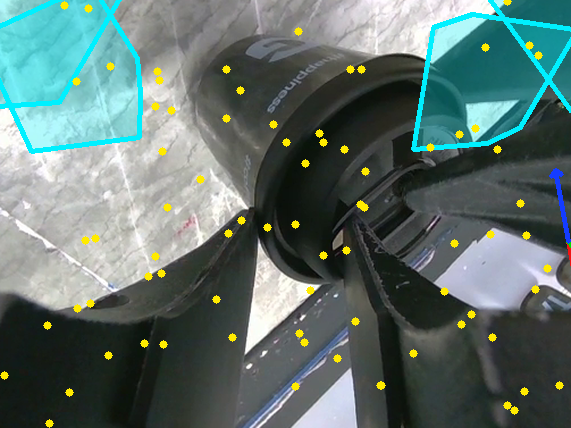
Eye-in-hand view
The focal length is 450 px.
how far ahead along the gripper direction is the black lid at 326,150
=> 6 millimeters.
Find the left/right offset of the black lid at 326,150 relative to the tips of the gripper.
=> Right: 8 millimeters.
